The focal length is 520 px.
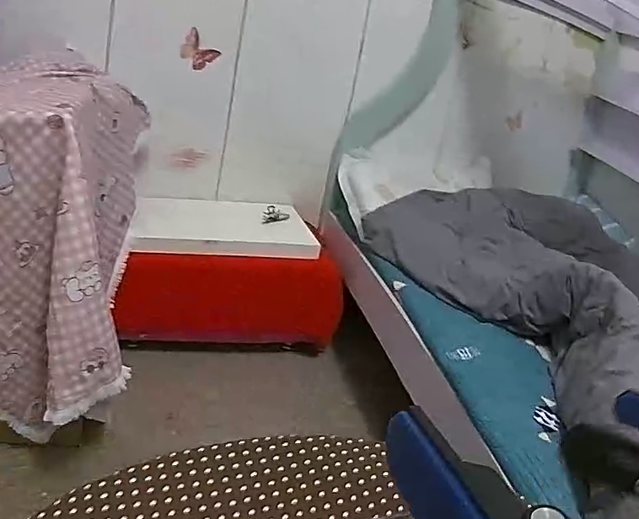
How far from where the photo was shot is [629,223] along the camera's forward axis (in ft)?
6.247

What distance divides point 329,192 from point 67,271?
1.116m

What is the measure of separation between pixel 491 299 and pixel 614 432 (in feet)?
3.849

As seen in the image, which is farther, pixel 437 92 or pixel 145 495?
pixel 437 92

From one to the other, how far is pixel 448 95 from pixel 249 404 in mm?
1250

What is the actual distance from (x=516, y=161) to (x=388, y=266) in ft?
3.051

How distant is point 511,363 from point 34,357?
1.054m

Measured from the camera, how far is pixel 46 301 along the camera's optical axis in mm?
885

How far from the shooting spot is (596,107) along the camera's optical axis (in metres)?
1.995

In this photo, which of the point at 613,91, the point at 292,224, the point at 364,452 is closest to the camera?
the point at 364,452

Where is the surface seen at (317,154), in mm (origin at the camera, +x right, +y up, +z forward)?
(0, 354, 1754)

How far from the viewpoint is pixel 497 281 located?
130.1 cm

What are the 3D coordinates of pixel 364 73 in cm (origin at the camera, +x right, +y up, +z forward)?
(17.2, 61.1, 166.6)

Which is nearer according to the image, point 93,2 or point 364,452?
point 364,452

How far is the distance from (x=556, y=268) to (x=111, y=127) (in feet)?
3.733

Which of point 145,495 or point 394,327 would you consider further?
point 394,327

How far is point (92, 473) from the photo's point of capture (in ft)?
3.542

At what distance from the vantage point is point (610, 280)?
1044mm

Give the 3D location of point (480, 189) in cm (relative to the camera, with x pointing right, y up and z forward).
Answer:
(54.7, 22.8, 168.6)

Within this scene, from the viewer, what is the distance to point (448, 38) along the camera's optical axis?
5.484 ft

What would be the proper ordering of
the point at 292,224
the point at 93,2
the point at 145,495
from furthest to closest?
the point at 292,224, the point at 93,2, the point at 145,495

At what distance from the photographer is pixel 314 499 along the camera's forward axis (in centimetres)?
38.5

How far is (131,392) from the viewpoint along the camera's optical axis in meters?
1.358
